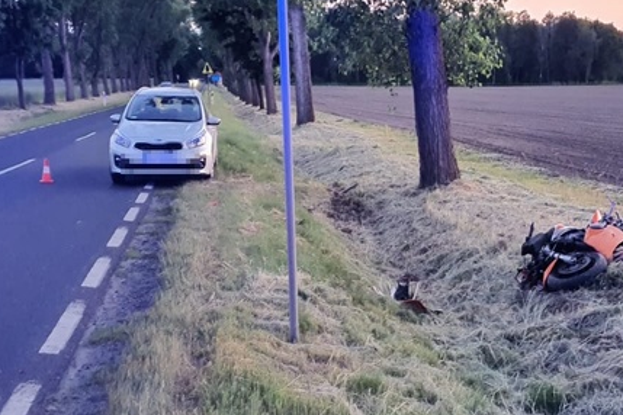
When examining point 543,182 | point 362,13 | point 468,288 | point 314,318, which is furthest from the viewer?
point 543,182

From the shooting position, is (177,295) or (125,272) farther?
(125,272)

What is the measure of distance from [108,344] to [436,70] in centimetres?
796

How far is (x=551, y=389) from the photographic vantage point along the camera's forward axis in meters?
5.22

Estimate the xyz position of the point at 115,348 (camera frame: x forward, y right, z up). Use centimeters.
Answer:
(550, -144, -105)

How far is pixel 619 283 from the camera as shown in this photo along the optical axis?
20.4 feet

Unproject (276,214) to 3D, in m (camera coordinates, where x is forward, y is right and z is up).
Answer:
(10.71, -0.49, -0.10)

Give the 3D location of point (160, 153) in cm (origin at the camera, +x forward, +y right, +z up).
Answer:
(1366, -269, 95)

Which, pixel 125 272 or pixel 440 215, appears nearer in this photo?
pixel 125 272

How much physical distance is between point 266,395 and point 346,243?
5.92 meters

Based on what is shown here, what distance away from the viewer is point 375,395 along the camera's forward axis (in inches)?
185

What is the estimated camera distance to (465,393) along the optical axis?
5.06 meters

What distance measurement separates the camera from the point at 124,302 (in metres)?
6.73

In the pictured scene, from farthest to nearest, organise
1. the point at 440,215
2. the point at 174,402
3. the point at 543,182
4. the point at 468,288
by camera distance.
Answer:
the point at 543,182 → the point at 440,215 → the point at 468,288 → the point at 174,402

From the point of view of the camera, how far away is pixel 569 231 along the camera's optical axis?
6.94 meters

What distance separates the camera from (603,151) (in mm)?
24902

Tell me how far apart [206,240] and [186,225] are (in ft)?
3.44

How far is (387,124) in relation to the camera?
116 feet

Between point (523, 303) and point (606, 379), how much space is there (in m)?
1.63

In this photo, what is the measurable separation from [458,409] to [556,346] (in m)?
1.57

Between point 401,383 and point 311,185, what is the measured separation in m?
9.78

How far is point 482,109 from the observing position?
54270 millimetres

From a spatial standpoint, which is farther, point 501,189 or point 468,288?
point 501,189
